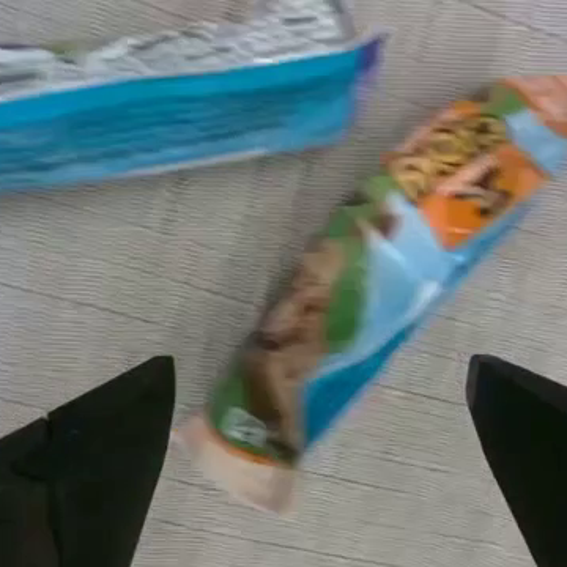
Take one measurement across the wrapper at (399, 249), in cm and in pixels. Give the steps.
Actual size ≈ 15.4 cm
Opposite edges: (215, 478), (538, 77)
Apparent size = √((538 - 215)² + (478 - 77)²) = 515 px
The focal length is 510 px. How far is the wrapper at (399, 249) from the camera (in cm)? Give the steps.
Distance = focal length × actual size / apparent size = 510 × 15.4 / 515 = 15.3 cm
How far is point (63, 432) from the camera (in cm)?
6.8
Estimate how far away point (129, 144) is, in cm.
13.0
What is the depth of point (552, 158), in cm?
15.0
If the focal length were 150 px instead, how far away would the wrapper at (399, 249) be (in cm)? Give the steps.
Distance = focal length × actual size / apparent size = 150 × 15.4 / 515 = 4.5 cm
